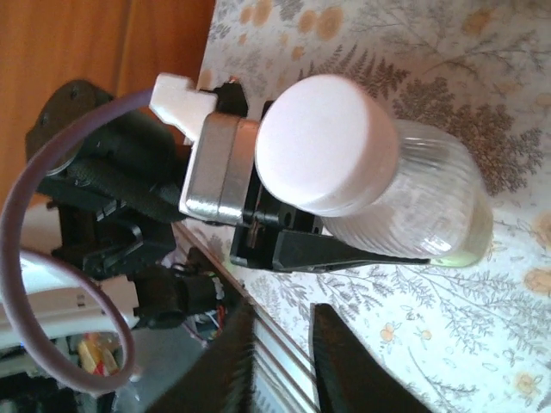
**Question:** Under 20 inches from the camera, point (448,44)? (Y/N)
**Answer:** Y

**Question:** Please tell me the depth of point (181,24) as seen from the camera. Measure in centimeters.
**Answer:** Somewhere near 64.0 centimeters.

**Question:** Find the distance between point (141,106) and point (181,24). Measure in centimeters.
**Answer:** I get 59.1 centimeters.

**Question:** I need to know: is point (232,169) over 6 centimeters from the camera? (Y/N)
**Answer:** Y

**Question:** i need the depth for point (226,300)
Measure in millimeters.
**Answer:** It's roughly 532 millimeters from the lens.

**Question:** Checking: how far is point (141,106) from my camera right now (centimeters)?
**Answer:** About 15.2 centimeters from the camera.

